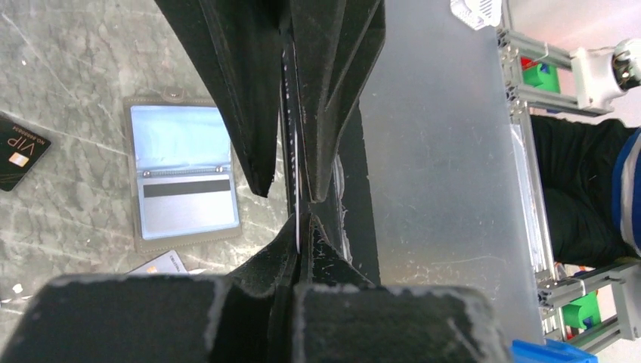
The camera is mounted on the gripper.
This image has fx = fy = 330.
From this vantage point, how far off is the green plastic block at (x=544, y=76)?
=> about 29.4 inches
